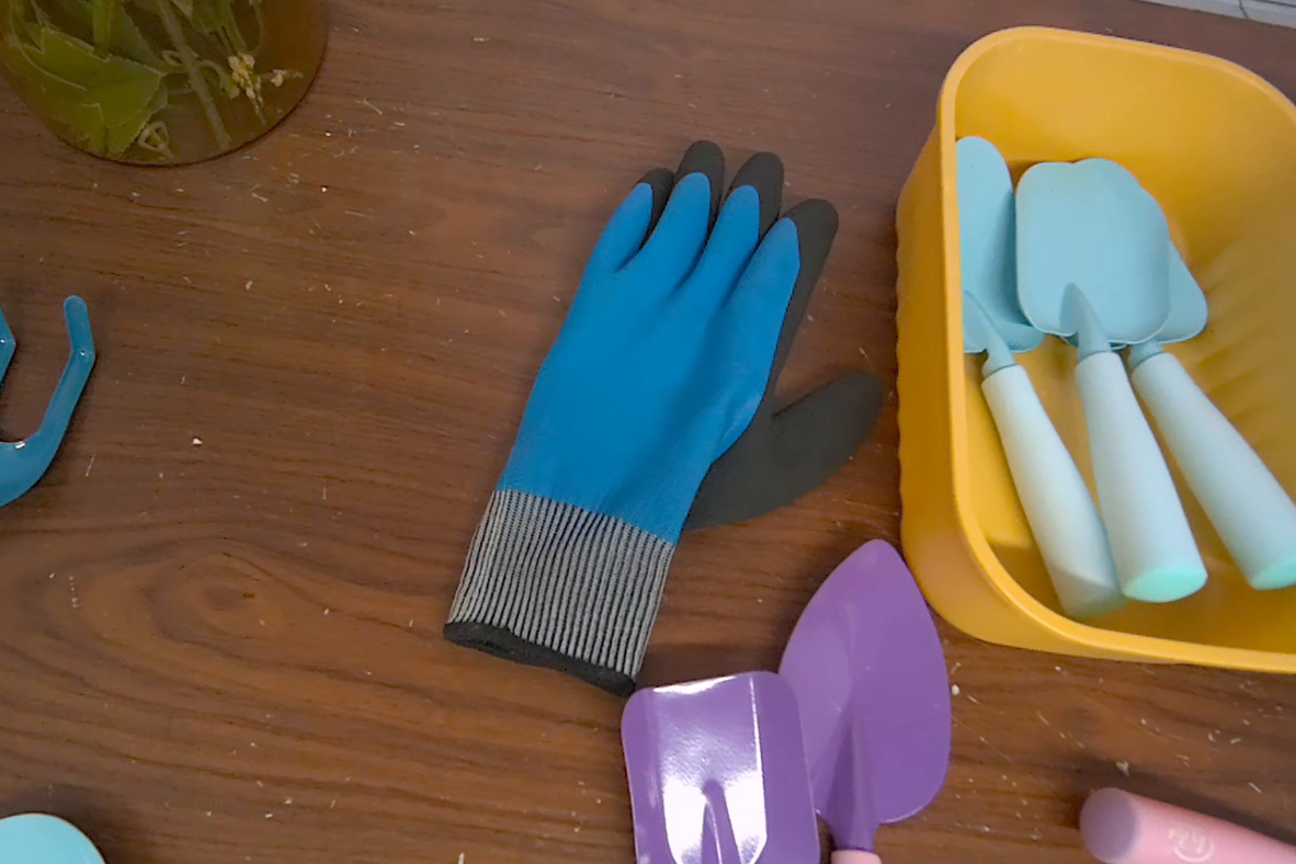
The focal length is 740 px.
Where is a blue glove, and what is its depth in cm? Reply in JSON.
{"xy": [659, 363], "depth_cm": 31.4}
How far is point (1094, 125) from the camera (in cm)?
34.3
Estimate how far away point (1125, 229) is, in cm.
33.6
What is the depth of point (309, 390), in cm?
31.9
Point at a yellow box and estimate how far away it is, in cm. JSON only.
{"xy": [1061, 94], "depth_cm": 33.4}
